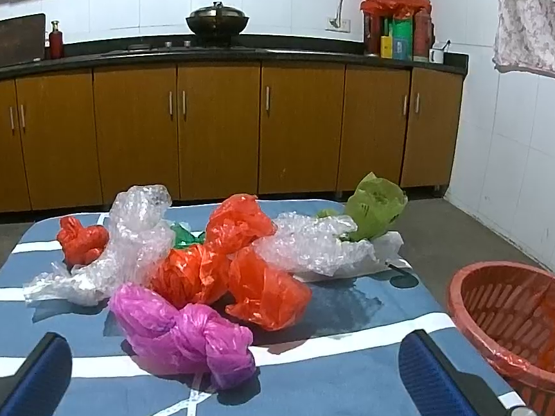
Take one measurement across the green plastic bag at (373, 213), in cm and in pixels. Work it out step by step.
True size ≈ 6.3 cm
Opposite edges: (348, 198), (392, 225)
Apparent size = sqrt((392 - 348)^2 + (225 - 198)^2) = 52 px
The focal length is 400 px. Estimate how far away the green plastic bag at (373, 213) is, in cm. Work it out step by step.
Distance = focal length * true size / apparent size = 400 * 6.3 / 52 = 48.5 cm
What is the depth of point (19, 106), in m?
1.54
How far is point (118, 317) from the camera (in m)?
0.34
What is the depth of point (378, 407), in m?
0.29
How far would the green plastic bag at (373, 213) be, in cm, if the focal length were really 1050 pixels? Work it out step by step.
Distance = focal length * true size / apparent size = 1050 * 6.3 / 52 = 127.2 cm
